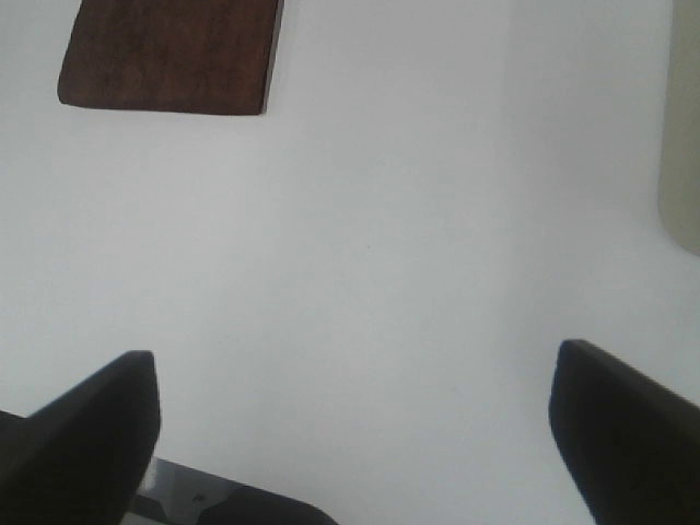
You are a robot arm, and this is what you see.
> I need to know: is the basket @ (x=680, y=142) nearer the camera than the towel @ (x=168, y=55) is?
Yes
> Distance from the basket @ (x=680, y=142) to the towel @ (x=168, y=55)?
33.8 cm
> For this image, determine the depth of the point at (x=172, y=459).
38.2 cm
> depth of the point at (x=370, y=36)
36.3 cm
> Say how far the point at (x=172, y=459) is from the point at (x=587, y=182).
32.5 cm
> Please identify which of the point at (x=587, y=182) and the point at (x=155, y=256) is nearest the camera.
The point at (x=587, y=182)
> How far away from the viewer does the point at (x=173, y=419) sit?
38.4 cm
